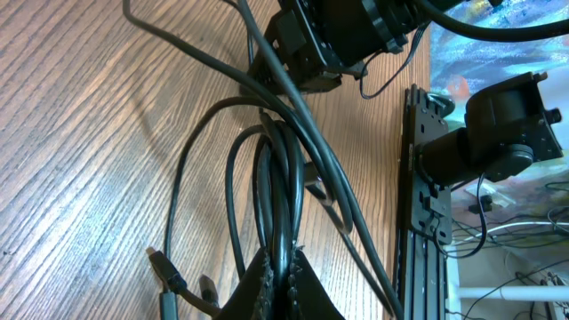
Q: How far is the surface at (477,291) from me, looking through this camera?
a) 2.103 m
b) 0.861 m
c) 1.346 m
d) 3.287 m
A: c
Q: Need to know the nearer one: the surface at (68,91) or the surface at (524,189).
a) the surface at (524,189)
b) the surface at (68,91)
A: b
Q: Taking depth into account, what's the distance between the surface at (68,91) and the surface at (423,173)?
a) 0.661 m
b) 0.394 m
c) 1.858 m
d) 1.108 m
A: b
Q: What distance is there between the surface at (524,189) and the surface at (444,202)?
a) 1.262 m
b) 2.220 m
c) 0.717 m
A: a
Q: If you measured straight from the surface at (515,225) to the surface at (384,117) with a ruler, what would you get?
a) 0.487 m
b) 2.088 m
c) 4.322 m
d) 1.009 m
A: d
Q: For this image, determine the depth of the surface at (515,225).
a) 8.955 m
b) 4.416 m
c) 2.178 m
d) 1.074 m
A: d
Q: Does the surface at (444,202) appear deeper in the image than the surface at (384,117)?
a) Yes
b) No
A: b
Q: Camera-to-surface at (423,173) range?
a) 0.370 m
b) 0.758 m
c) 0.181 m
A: a
